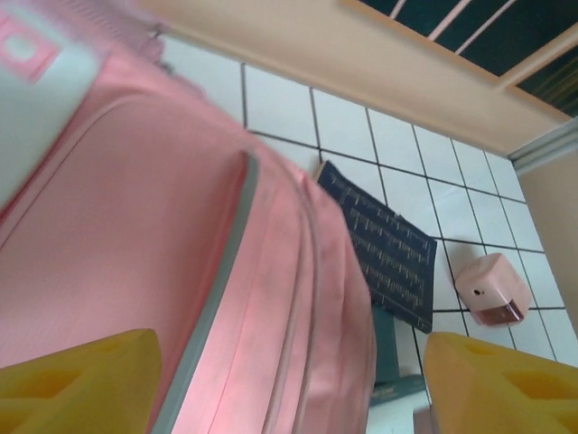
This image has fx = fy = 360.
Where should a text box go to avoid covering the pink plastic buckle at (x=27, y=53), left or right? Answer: right
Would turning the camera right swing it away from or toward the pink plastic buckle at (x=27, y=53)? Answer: away from
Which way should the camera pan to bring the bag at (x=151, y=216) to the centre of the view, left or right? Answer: left
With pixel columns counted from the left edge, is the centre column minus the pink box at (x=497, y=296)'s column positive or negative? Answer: negative
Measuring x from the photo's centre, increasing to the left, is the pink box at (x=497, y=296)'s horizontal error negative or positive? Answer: negative
